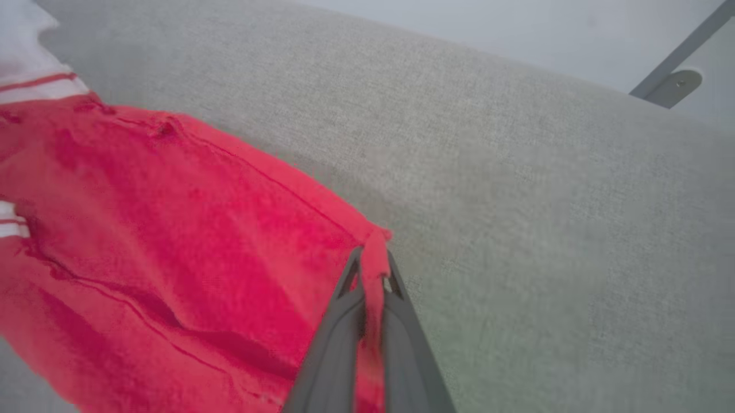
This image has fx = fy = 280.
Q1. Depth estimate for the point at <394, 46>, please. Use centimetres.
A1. 24.8

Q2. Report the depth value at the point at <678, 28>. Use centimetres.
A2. 28.7

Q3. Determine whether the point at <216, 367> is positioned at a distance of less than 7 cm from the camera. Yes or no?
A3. no

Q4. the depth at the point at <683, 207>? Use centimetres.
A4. 19.3

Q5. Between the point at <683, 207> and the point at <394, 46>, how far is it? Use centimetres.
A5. 25.1

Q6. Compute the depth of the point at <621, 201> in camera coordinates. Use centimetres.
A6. 19.2

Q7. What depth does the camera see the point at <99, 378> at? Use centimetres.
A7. 14.7

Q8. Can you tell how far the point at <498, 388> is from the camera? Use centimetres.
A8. 15.4

